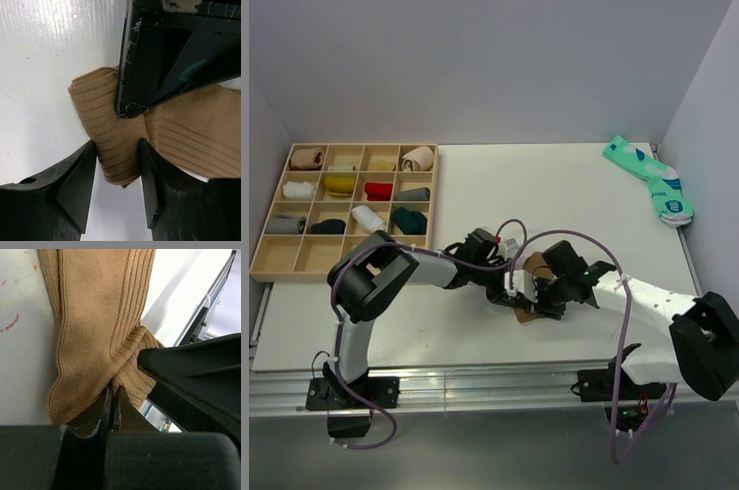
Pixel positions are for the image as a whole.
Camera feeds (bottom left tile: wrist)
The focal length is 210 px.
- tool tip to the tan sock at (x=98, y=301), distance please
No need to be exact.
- 7 cm.
